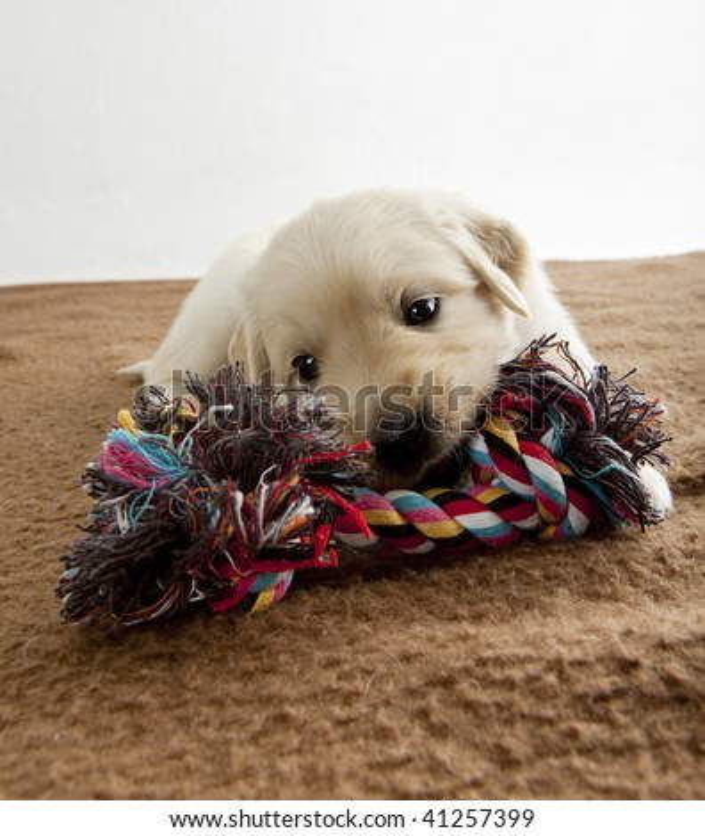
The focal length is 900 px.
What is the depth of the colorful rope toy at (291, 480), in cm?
31.3
